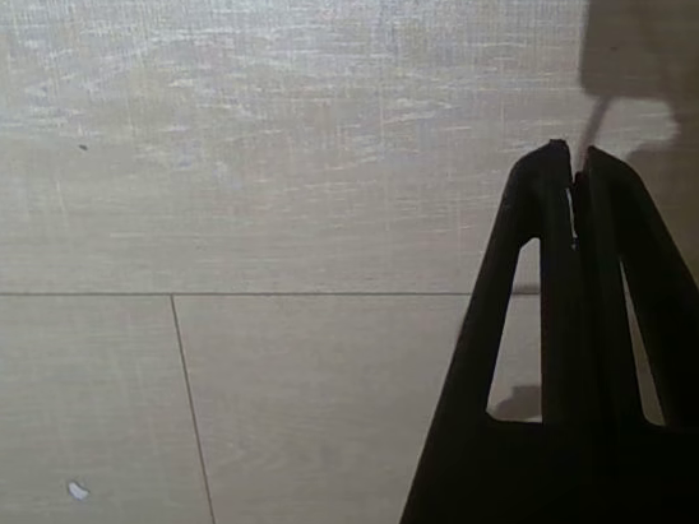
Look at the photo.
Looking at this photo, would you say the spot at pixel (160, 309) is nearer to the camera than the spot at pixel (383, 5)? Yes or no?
no
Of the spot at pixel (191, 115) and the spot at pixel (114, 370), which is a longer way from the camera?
the spot at pixel (114, 370)
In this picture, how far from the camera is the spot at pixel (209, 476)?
56.7 cm
